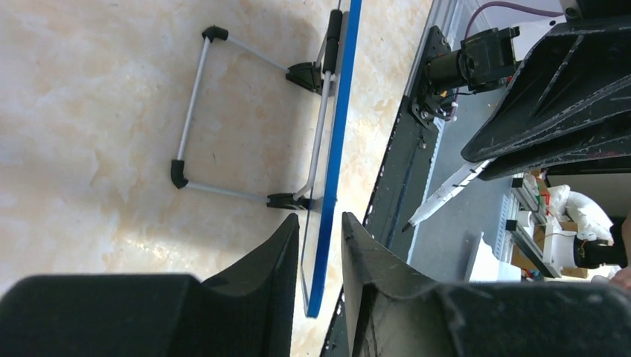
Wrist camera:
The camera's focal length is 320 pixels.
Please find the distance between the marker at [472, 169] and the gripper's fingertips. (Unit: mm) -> 97
